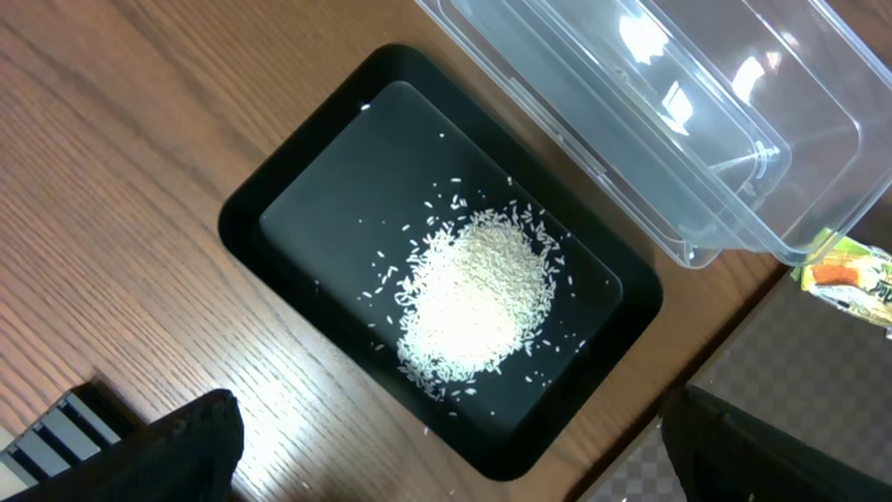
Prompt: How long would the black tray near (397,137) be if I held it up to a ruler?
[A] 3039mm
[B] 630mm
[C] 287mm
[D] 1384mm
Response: C

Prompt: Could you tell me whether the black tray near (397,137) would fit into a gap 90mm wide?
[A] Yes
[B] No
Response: B

